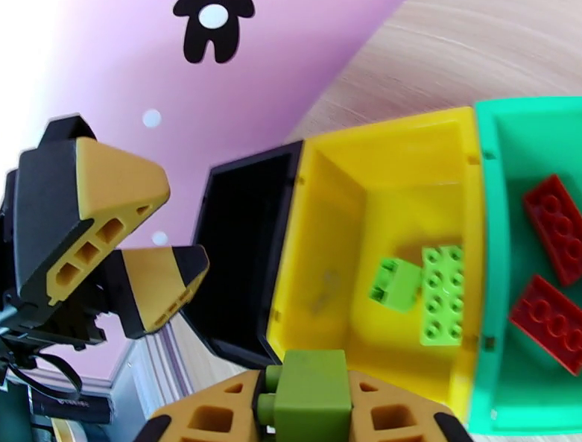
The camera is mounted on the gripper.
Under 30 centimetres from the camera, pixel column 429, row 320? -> Yep.
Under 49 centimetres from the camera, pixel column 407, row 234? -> Yep.
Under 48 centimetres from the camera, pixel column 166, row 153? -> Yep.
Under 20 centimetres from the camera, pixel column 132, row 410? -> Nope.
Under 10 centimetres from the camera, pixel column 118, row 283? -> Nope.
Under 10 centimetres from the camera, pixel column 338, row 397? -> Yep.
